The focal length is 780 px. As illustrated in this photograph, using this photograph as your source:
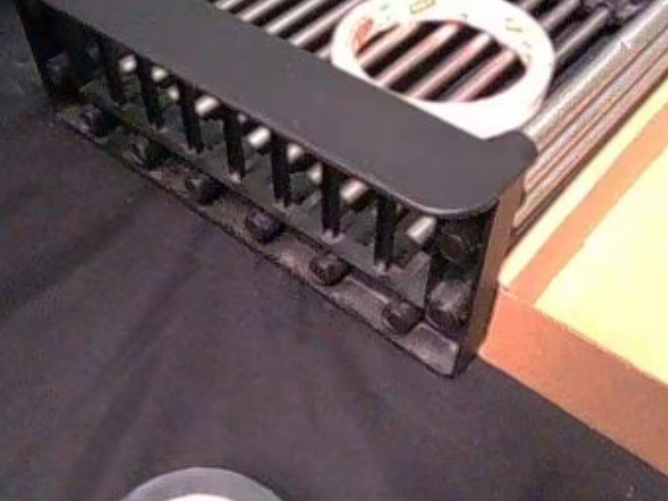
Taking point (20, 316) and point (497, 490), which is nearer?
point (497, 490)

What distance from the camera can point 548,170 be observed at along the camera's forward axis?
0.237 m

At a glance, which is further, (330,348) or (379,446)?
(330,348)

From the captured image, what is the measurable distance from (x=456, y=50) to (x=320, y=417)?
197mm

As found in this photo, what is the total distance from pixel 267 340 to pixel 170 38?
102 millimetres

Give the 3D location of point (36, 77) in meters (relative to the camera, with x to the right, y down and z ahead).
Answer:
(-0.141, -0.081, 0.370)

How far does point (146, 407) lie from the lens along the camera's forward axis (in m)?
0.248

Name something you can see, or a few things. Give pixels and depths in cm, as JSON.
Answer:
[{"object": "brown box", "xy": [609, 399], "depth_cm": 22.8}]

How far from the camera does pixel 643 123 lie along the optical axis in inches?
10.83

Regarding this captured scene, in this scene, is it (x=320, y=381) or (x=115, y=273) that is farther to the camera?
(x=115, y=273)

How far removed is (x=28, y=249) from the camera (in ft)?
0.969

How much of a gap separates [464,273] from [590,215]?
6.8 cm

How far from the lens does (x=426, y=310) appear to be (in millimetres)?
241

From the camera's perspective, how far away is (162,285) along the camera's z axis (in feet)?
0.926

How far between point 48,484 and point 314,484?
8.1 cm

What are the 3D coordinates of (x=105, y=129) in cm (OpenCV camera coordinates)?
(-9.8, -5.1, 33.4)

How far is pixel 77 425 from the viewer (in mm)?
244

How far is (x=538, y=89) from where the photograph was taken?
321mm
